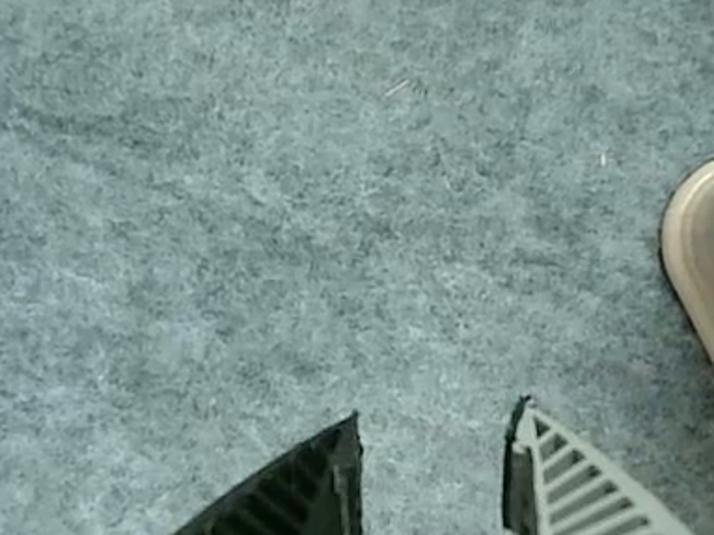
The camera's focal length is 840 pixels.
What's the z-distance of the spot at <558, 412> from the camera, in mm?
160

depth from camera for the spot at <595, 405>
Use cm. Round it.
16

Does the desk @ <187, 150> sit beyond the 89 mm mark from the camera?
Yes.

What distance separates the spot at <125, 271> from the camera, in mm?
169

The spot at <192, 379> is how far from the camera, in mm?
165

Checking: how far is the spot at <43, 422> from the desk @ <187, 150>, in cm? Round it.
6

